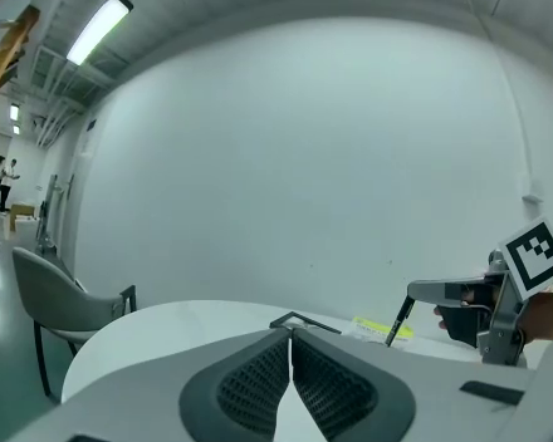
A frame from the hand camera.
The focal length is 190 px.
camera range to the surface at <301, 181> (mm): 683
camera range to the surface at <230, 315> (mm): 460
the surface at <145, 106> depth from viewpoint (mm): 1228
